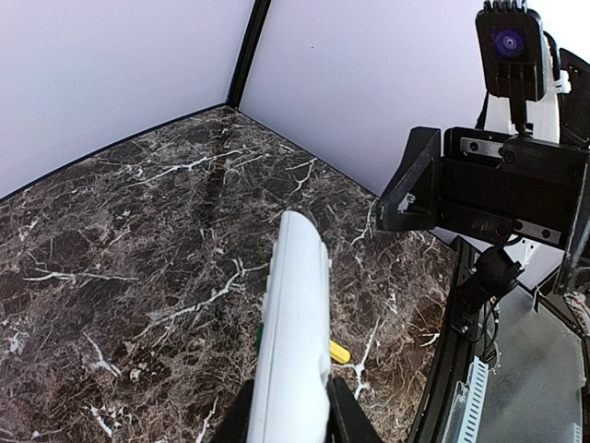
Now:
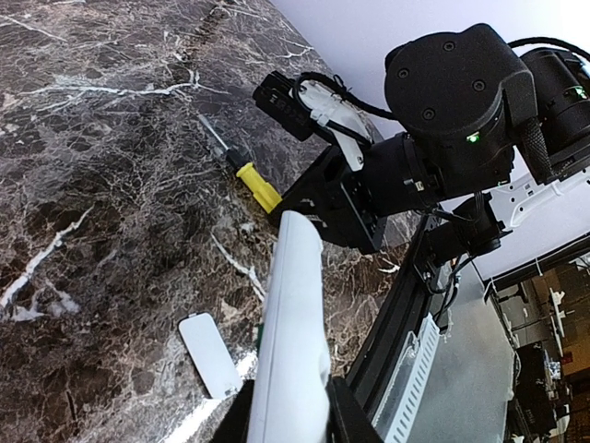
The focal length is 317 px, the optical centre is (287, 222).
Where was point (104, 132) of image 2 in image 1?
[201, 344]
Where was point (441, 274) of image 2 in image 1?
[480, 317]
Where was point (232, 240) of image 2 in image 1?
hidden
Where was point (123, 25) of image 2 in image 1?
[169, 241]
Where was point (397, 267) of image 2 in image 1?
[437, 334]
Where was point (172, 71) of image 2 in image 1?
[222, 268]
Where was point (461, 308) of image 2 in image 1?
[508, 333]
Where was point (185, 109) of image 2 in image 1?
[244, 298]
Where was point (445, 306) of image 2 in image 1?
[489, 344]
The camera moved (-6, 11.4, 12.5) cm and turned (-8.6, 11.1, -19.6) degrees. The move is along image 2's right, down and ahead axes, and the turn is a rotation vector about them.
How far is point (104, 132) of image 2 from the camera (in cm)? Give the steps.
Same point in image 1: (201, 344)
Lens distortion: too large to triangulate
Estimated depth ≈ 21.9 cm
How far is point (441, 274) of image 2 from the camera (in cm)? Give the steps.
Same point in image 1: (480, 317)
Lens distortion: too large to triangulate
Estimated depth ≈ 50.4 cm
